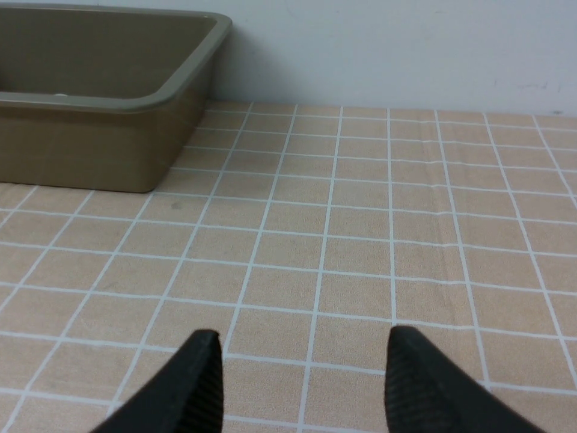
Prompt: In the actual world, pixel (161,286) is how far from pixel (343,317)? No need to be exact.
Response: 118 millimeters.

Prompt: How far from the camera would you say pixel (112,110) is? No need to be exact.
Response: 362 millimeters.

Prompt: Distance from pixel (266,88) to pixel (457,267)? No need to be exact.
Response: 308 millimeters.

Prompt: What's the z-distance of pixel (38,83) from the camera? No need to be exact.
Response: 584 millimeters.

Prompt: From where the camera stands, is pixel (161,286) or pixel (507,179) closer?
Response: Pixel (161,286).

Prompt: Tell me how far into the scene pixel (266,88) sits, measured from the camera. No need to be exact.
Response: 584 millimeters.

